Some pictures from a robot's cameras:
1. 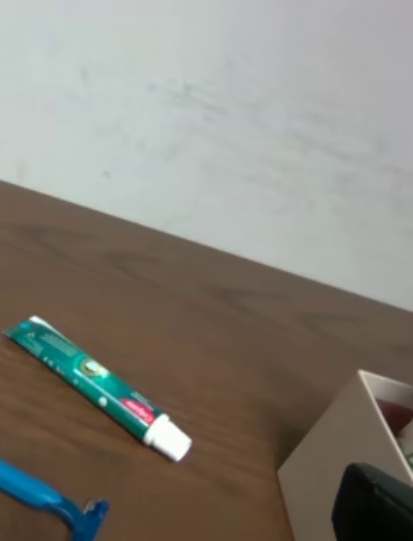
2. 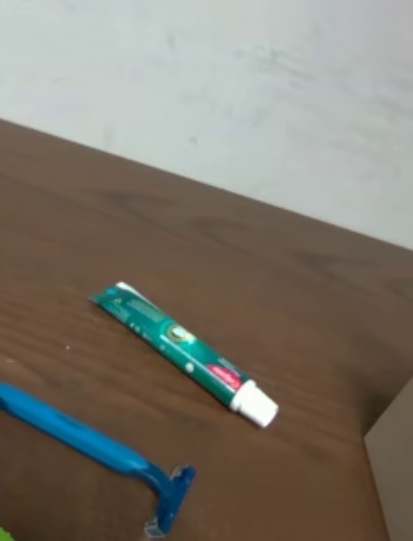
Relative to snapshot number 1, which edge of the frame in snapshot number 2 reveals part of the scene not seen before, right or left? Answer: left
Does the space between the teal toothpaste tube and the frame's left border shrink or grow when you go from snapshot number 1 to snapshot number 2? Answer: grow
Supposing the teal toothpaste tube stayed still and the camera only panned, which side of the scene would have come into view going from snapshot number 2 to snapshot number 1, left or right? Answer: right
